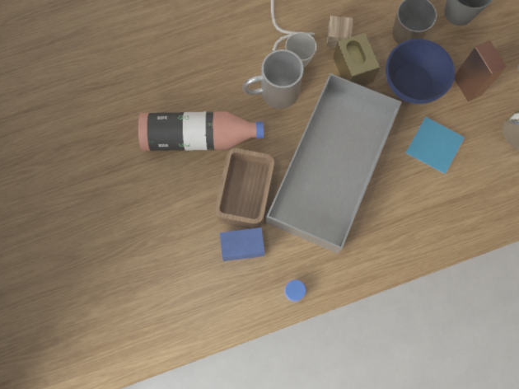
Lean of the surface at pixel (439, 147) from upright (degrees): 90
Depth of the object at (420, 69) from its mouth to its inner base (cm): 5
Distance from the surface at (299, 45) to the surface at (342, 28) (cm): 8
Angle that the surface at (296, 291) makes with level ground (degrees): 0
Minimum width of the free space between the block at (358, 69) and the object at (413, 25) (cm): 7
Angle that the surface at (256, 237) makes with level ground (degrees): 0
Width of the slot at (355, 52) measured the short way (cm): 3
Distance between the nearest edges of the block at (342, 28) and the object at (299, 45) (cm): 3
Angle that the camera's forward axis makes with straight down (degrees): 14
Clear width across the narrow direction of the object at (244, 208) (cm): 7
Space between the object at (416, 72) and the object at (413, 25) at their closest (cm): 1
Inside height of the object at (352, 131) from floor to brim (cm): 5
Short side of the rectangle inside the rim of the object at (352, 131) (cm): 13
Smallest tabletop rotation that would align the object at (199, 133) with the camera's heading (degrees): 87
